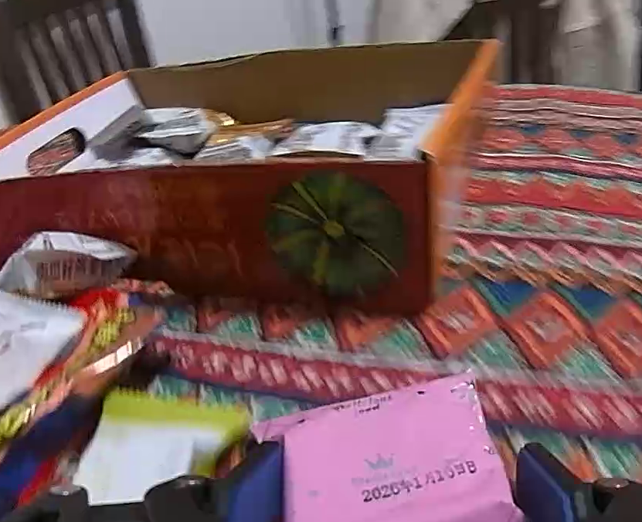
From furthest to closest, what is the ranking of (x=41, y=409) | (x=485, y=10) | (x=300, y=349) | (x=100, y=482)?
1. (x=485, y=10)
2. (x=300, y=349)
3. (x=41, y=409)
4. (x=100, y=482)

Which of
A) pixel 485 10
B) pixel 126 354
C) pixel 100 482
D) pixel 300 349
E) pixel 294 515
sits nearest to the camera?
pixel 294 515

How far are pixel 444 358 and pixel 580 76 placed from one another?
0.994 m

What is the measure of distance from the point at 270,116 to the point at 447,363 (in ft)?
0.985

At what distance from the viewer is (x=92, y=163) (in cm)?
43.4

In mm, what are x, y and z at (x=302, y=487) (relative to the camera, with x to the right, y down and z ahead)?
(-5, 50, 122)

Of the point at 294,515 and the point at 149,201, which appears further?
the point at 149,201

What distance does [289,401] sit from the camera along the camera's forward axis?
0.658 ft

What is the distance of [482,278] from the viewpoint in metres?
0.244

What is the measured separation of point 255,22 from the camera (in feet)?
5.010

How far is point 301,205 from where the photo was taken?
216mm

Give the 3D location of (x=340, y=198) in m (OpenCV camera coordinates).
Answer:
(0.007, -0.023, 0.208)

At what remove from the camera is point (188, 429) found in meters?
0.171

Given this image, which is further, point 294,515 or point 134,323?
point 134,323

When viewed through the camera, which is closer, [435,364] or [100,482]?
[100,482]

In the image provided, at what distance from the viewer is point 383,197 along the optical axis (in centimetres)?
20.2

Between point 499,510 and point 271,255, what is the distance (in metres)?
0.151

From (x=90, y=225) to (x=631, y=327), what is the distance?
0.810 ft

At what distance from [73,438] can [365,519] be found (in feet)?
0.423

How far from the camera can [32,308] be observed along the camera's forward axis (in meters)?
0.211

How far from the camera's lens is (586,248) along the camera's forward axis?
0.252 meters

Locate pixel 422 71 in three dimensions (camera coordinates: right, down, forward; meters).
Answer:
(0.069, -0.135, 0.388)

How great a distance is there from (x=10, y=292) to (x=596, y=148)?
358 millimetres
